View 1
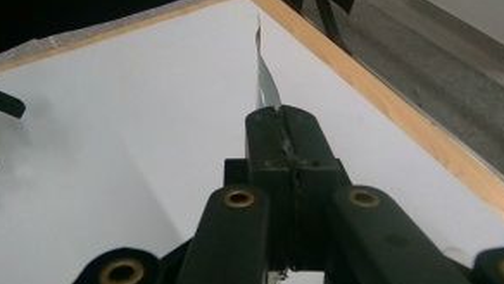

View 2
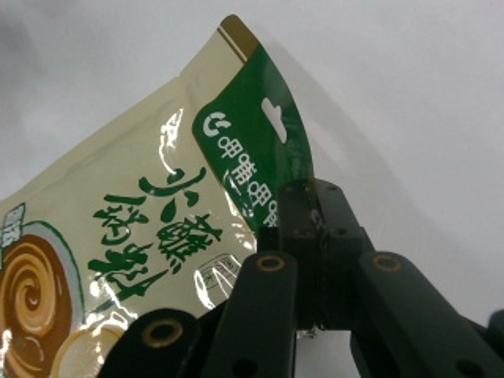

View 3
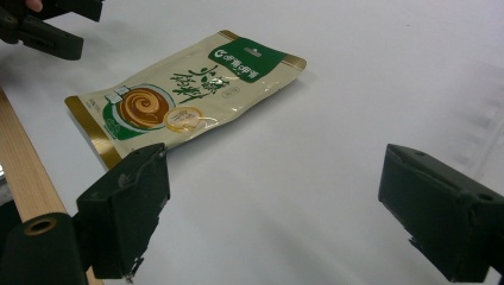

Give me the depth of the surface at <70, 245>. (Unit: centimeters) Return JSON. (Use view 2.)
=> {"result_cm": 14.3}
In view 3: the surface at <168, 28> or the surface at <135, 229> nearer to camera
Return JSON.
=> {"result": "surface at <135, 229>"}
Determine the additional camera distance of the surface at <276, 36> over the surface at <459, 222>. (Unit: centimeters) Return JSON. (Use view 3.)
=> {"result_cm": 23.3}
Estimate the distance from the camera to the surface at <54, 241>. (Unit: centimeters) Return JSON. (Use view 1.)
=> {"result_cm": 36.0}
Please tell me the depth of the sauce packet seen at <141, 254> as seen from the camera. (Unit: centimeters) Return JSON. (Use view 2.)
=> {"result_cm": 13.8}
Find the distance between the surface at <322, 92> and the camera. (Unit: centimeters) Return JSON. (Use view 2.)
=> {"result_cm": 15.9}
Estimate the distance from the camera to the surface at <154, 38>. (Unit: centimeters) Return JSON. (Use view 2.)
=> {"result_cm": 19.5}
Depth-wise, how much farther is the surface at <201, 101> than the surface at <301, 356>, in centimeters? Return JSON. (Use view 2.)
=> {"result_cm": 3.4}
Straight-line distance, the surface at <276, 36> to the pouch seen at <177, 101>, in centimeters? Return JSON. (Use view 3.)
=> {"result_cm": 14.8}
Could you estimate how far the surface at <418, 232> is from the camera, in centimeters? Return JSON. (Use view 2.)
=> {"result_cm": 12.8}
